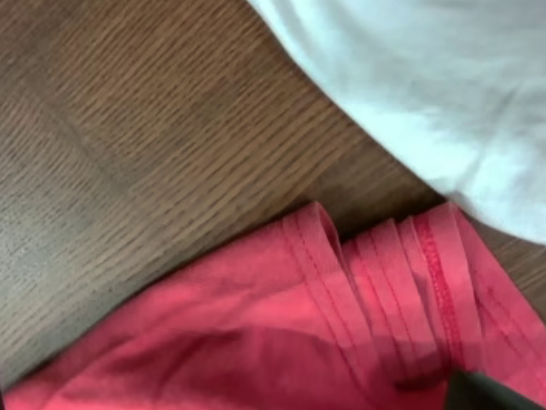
how far away is the surface at (68, 45) from the camera in this shot
1: 28.2 inches
2: 3.4 inches
3: 6.8 inches
4: 13.9 inches
Answer:
3
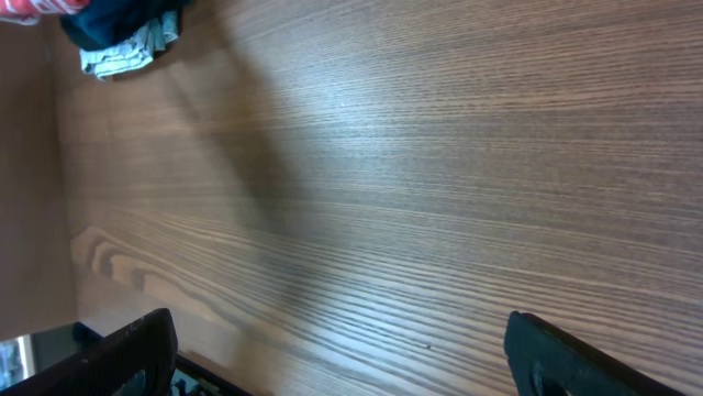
how far away is the surface at (25, 234) from the camera in this shot
1: 19.6 inches
2: 29.3 inches
3: 13.1 inches
Answer:
2
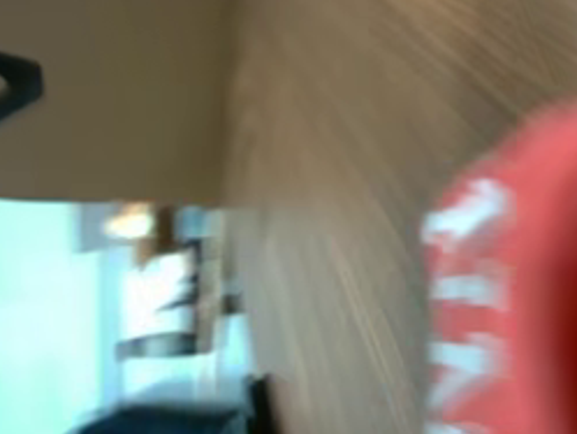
how far away is the surface at (149, 154) from the camera in this shot
1: 37.7 inches
2: 136.4 inches
3: 259.5 inches
4: 71.7 inches
Answer:
1
